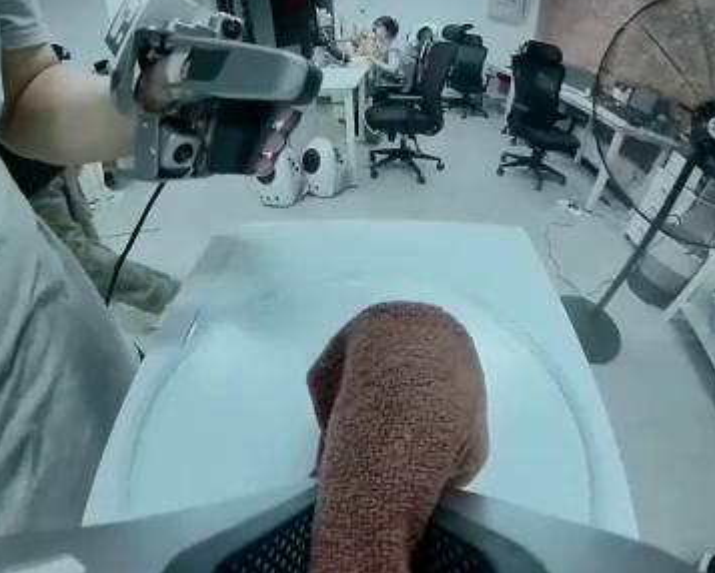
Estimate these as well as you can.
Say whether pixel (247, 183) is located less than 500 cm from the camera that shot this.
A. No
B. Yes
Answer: B
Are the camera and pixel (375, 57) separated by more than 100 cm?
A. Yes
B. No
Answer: A
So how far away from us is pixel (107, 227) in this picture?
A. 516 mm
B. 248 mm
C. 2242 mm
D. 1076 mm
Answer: C
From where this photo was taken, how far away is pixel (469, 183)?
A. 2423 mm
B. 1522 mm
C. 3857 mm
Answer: A
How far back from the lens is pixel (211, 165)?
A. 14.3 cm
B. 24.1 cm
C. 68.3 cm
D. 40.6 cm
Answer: B
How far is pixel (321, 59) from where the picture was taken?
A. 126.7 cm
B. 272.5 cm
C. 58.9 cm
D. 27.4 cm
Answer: B
